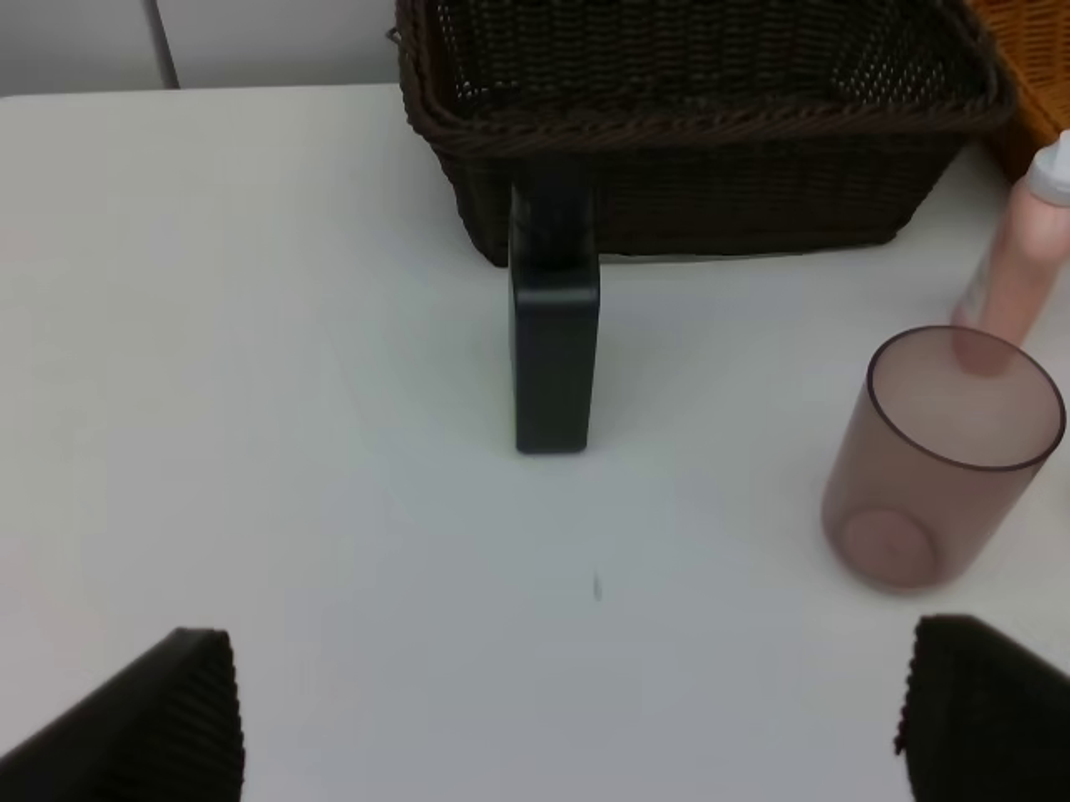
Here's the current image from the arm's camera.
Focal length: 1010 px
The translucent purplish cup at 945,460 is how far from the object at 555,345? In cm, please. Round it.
15
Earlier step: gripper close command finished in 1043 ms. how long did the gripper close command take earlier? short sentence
The gripper close command took 1043 ms.
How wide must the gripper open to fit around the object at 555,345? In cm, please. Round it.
3
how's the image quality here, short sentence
It's evenly lit but a bit soft, with little detail in the dark areas.
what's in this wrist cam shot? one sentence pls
A white tabletop with a dark woven basket at the back, a tall black-green block-like object in front of it, a translucent purplish cup and a pink bottle with a white cap on the right, and dark gripper fingers at the bottom corners.
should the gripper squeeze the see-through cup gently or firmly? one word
Gently
